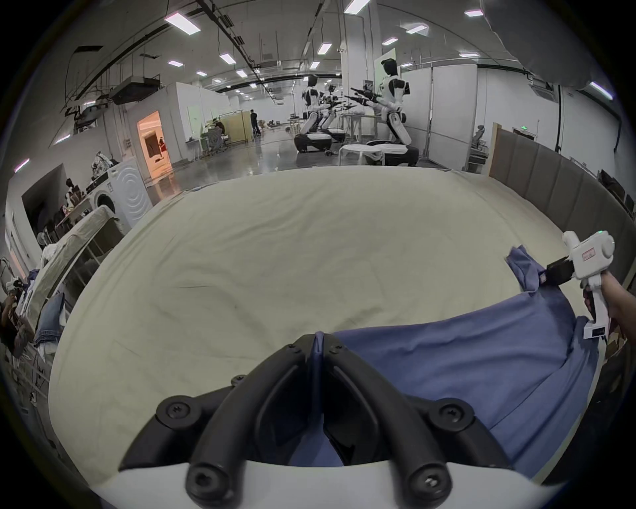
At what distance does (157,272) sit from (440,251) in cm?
59.5

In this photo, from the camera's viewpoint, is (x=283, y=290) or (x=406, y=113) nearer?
(x=283, y=290)

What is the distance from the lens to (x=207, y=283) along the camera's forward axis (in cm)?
28.8

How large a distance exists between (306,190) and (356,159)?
953 millimetres

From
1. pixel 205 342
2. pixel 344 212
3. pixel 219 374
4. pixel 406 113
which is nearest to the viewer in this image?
pixel 219 374

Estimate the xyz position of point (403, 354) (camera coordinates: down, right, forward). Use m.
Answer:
(0.099, 0.085, 0.159)

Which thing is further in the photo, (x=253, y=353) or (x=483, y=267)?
(x=483, y=267)

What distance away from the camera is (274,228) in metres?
0.408

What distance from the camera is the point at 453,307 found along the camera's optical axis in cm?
22.3

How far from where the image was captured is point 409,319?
8.67 inches

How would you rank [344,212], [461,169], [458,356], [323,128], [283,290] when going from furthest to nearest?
[323,128], [461,169], [344,212], [283,290], [458,356]

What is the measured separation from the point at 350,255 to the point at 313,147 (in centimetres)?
362.7

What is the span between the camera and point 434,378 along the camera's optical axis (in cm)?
13.6

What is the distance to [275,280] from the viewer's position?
0.290m

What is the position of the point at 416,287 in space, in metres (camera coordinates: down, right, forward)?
(0.049, 0.150, 0.259)

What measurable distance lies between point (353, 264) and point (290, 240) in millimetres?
139

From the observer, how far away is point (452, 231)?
368 mm

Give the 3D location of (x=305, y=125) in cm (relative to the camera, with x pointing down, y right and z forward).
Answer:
(-252.6, -25.3, 308.7)

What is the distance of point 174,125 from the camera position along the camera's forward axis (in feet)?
13.541

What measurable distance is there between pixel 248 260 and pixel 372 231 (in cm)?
25.2

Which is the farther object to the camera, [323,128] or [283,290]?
[323,128]

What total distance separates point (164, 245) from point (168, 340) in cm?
31.7

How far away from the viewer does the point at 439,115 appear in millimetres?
2082
